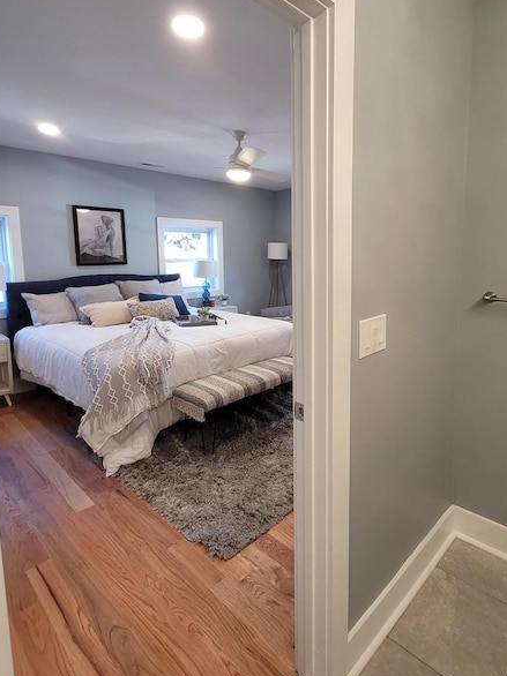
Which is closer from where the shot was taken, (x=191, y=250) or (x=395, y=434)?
(x=395, y=434)

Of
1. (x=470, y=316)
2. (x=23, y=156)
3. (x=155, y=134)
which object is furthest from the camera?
(x=23, y=156)

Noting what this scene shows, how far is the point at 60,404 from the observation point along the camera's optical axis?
12.7 feet

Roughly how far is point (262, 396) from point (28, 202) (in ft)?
10.3

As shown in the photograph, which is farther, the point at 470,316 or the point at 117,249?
the point at 117,249

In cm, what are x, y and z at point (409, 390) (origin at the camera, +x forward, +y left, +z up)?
(145, -60, -19)

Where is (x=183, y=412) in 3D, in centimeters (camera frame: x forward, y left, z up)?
(286, 49, -51)

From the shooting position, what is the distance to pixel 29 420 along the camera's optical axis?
352 centimetres

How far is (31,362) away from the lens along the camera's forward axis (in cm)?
364

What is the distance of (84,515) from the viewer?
88.9 inches

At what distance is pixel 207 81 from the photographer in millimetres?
2259

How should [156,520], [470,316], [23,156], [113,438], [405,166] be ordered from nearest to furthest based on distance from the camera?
[405,166] < [470,316] < [156,520] < [113,438] < [23,156]

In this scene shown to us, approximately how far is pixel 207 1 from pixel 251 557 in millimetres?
2497

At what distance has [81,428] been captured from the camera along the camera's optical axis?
2720 mm

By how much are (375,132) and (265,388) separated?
7.01 feet

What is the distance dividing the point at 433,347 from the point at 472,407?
445 mm

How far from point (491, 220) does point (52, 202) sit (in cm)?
426

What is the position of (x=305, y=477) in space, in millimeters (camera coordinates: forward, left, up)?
(1186, -161, -403)

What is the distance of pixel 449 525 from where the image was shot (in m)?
1.91

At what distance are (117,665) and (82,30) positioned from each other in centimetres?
265

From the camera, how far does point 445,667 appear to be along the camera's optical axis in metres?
1.37

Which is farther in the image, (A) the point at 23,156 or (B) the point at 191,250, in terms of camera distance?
(B) the point at 191,250

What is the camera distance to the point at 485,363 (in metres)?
1.68
